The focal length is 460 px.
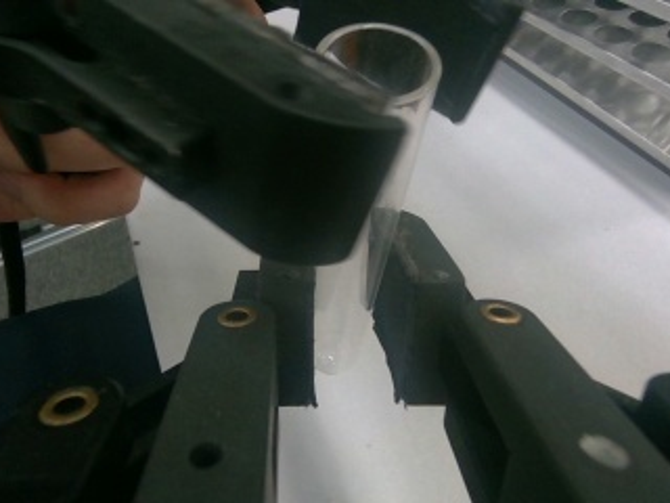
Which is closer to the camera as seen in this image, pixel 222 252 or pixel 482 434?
pixel 482 434

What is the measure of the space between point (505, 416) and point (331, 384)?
0.14 m

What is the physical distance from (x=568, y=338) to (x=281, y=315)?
0.516ft

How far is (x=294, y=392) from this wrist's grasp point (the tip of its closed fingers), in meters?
0.04

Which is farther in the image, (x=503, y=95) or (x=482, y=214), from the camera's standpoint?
(x=503, y=95)

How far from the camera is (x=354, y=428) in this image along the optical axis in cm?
17.9

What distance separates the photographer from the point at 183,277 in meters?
0.23

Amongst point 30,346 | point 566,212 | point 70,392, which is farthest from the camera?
point 30,346

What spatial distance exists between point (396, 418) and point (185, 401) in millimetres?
140

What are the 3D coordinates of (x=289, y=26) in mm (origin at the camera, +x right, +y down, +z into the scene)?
(-38, -186, 373)

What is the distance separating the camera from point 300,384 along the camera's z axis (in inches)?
3.21

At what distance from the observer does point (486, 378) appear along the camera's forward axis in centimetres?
6.4

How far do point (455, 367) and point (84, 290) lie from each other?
3.724ft

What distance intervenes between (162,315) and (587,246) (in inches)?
8.11

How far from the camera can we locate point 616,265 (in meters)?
0.21

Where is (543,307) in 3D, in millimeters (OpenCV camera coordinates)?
(90, 24, 202)

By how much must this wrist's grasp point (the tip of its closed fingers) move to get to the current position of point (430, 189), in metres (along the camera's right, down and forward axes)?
(0.049, -0.040, 0.138)

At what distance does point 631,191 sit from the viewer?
0.24m

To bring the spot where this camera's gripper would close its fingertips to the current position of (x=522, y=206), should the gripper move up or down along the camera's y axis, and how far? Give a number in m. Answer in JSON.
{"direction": "up", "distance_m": 0.029}

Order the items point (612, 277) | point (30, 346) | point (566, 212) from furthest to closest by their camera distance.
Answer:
point (30, 346), point (566, 212), point (612, 277)

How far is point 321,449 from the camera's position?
0.575ft

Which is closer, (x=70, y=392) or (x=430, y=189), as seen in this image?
(x=70, y=392)

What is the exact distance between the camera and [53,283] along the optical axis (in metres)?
1.05

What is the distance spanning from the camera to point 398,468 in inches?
6.65

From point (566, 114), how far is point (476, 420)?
0.26m

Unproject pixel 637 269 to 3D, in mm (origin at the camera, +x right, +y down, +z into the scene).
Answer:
(134, 8, 209)

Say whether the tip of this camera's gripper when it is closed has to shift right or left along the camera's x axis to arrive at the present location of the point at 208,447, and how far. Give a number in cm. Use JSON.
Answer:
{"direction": "left", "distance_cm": 1.6}
